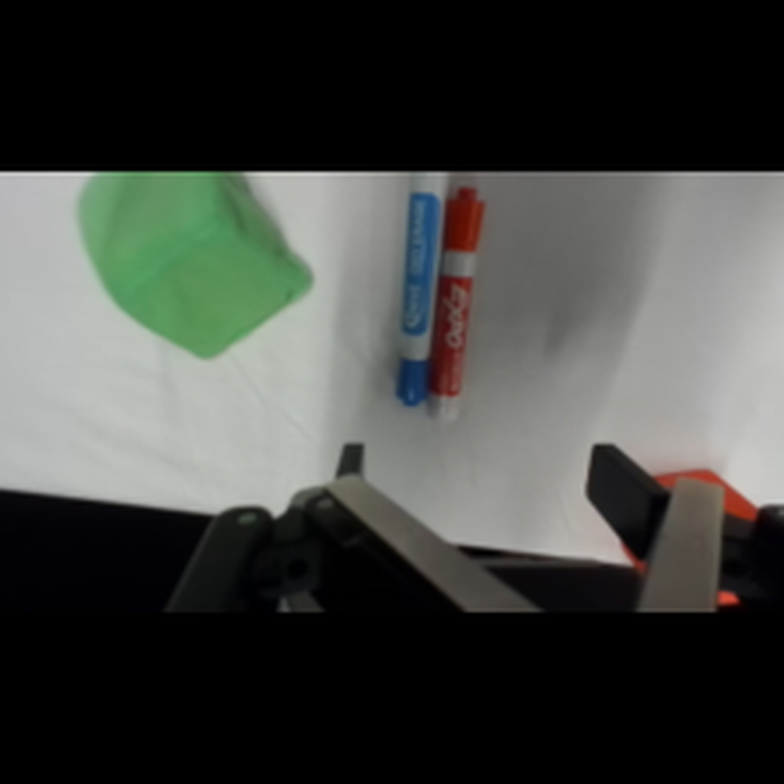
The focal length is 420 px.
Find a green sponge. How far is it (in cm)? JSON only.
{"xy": [190, 257], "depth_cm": 18.4}
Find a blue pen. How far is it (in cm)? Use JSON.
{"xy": [428, 190], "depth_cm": 19.9}
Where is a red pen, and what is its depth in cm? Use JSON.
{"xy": [463, 215], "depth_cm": 19.7}
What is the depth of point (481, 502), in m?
0.28
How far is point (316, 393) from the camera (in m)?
0.25
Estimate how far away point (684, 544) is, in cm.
8.8
